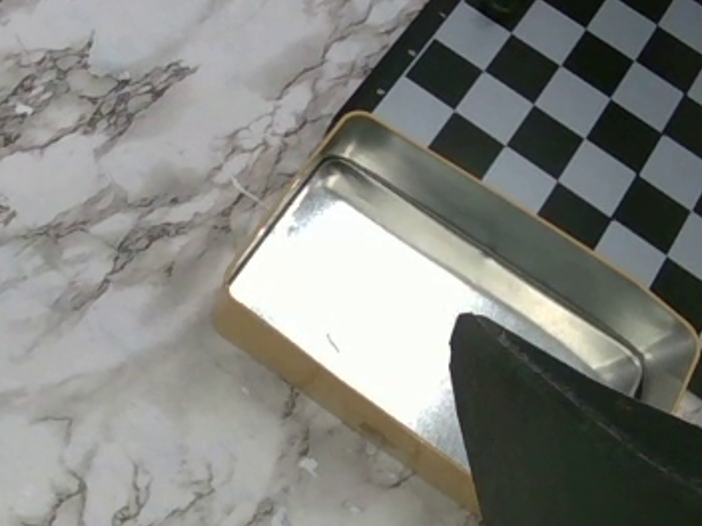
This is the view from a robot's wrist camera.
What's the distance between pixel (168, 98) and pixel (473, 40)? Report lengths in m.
roughly 0.168 meters

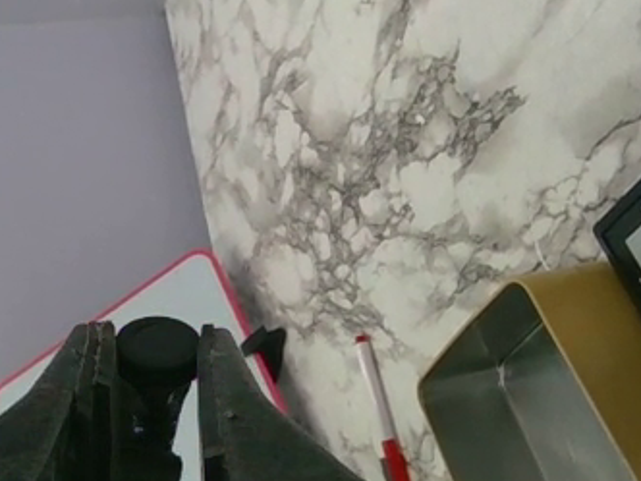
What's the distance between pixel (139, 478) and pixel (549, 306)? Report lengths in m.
roughly 0.233 meters

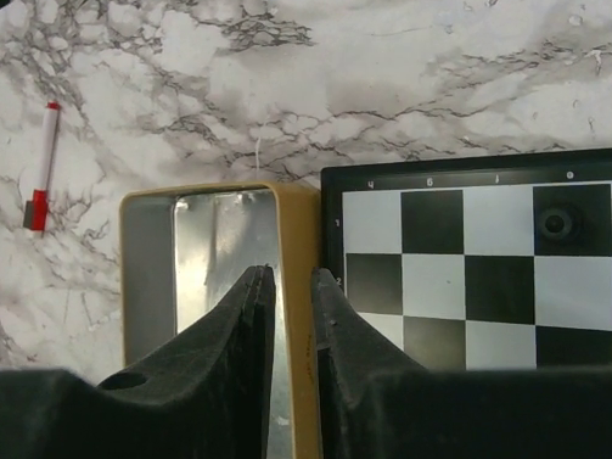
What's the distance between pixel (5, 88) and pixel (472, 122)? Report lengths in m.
roughly 0.407 meters

